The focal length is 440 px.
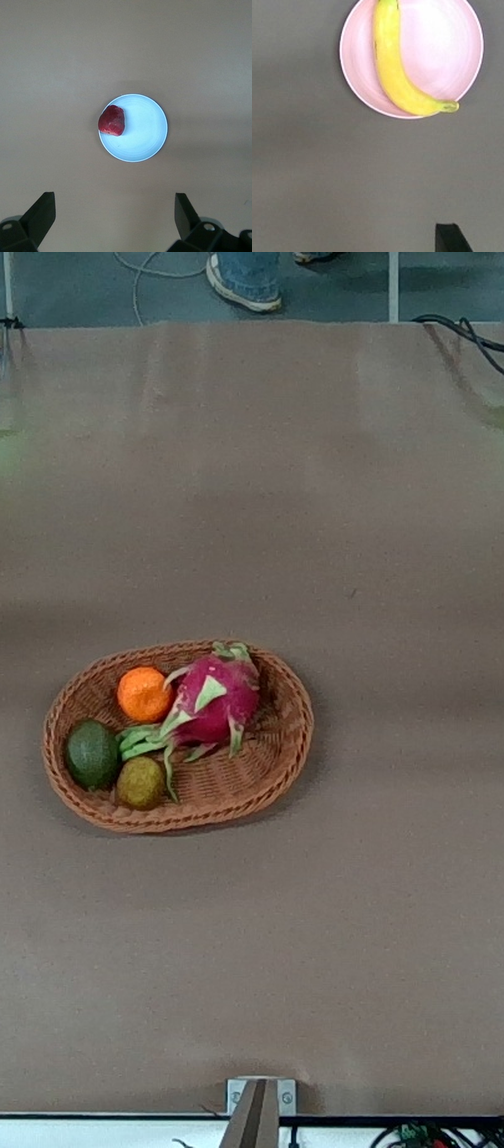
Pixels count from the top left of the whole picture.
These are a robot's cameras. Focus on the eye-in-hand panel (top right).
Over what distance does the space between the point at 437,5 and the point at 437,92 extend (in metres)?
0.12

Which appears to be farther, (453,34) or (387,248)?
(387,248)

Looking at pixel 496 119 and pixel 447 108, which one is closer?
pixel 447 108

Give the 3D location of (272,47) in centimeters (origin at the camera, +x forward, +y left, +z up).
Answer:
(61.0, 15.2, 11.2)

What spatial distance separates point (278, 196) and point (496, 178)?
1.107ft

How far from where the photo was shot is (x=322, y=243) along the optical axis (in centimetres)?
71.7

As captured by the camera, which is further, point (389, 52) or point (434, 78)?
point (434, 78)

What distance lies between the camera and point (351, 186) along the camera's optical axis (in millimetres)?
688

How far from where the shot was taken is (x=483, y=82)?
2.128ft

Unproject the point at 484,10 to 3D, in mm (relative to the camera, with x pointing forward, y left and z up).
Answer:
(614, -149, 163)

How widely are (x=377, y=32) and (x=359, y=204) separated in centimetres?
27.7

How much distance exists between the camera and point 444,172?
69.1cm

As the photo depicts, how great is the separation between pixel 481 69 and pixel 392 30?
155 millimetres

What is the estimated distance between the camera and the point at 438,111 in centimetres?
62.2

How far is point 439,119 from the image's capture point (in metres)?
0.66

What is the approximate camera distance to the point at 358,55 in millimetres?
611

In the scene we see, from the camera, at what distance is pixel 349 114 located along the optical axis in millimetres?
650
